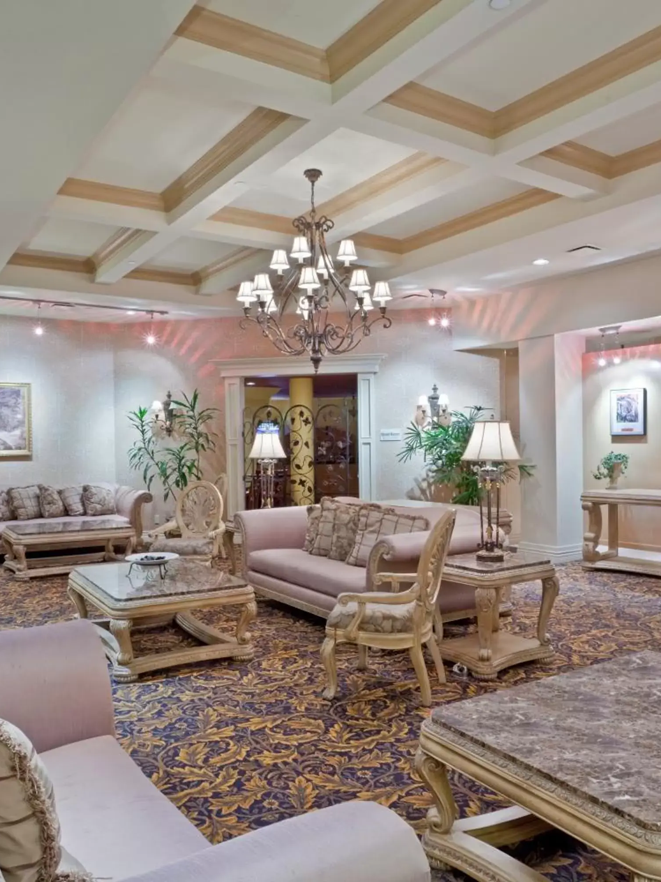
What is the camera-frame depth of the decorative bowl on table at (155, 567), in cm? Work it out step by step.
Edges: (126, 557), (178, 557)
True span across the line of sight ≈ 35.5 cm
Apparent span = 178 − 126 = 52 px
Focal length ≈ 700 px
Depth = focal length × true span / apparent span = 700 × 35.5 / 52 = 477.9 cm
